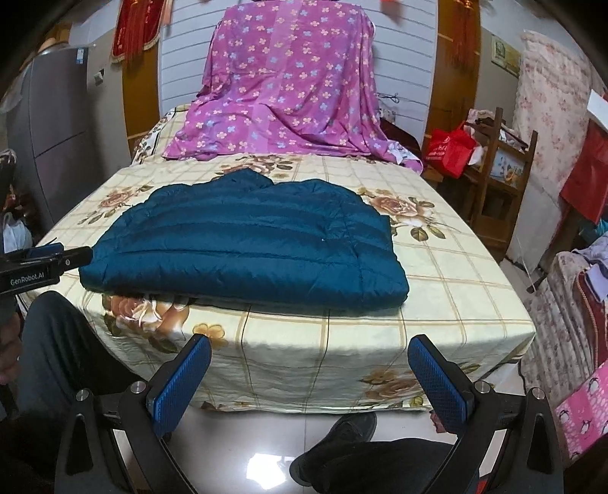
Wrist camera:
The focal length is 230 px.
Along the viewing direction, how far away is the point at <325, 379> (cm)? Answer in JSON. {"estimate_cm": 35.3}
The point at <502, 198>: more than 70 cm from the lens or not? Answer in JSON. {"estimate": true}
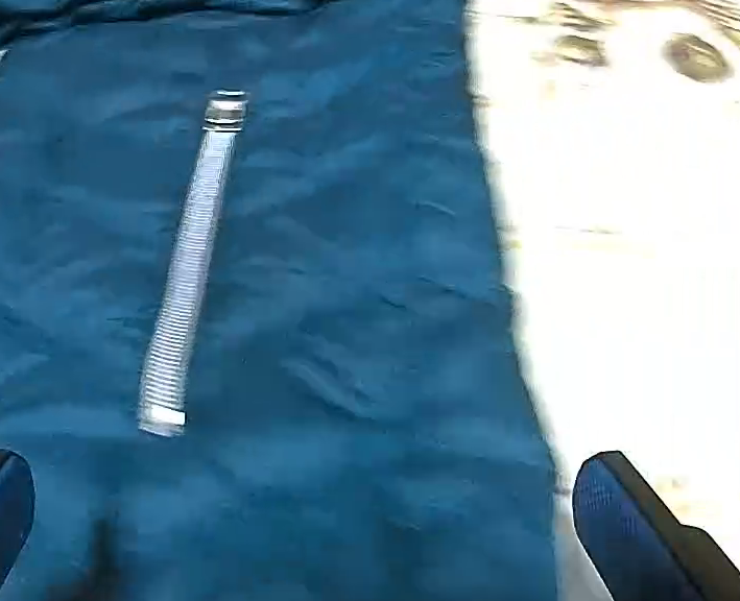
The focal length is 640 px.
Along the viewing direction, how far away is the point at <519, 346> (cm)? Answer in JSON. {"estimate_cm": 16.9}
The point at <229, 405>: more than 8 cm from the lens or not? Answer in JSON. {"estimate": true}
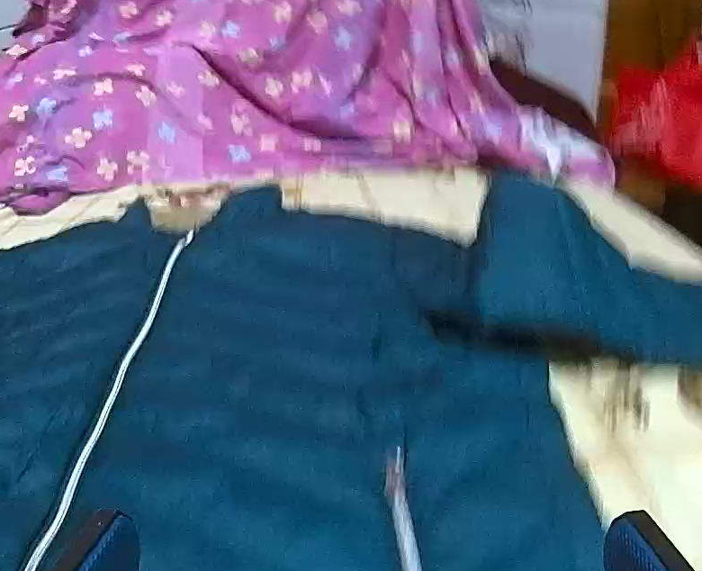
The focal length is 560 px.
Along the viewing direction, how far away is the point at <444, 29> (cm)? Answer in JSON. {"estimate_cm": 104.5}
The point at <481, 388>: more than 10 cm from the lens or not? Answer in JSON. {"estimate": true}
